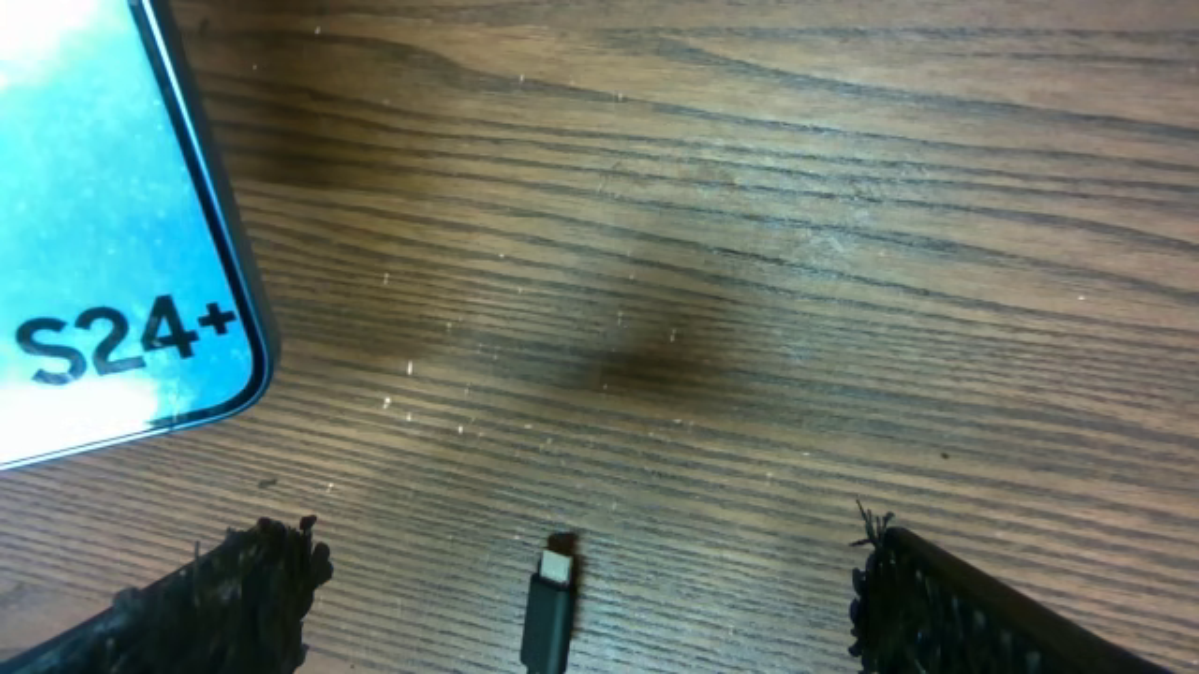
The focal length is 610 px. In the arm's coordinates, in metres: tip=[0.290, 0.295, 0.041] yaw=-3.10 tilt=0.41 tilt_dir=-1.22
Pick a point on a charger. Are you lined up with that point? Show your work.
Charger: at (549, 615)
Going straight down, the gripper lands at: (622, 474)
Offset right in the image ≈ -0.016 m
Offset up in the image ≈ -0.033 m
Image right, in the arm's axes = (cos(yaw), sin(yaw)) = (cos(-3.10), sin(-3.10)) = (-0.999, -0.042)
Image up, in the arm's axes = (-sin(yaw), cos(yaw)) = (0.042, -0.999)
Move = offset right * image right + offset up * image up = -0.016 * (-0.999, -0.042) + (-0.033) * (0.042, -0.999) = (0.015, 0.034) m
Target = tip + move = (0.290, 0.295) + (0.015, 0.034) = (0.305, 0.329) m
Distance to move = sqrt(0.015^2 + 0.034^2) = 0.037 m
Lined up (within 0.02 m)? 0.037 >= 0.02, so no
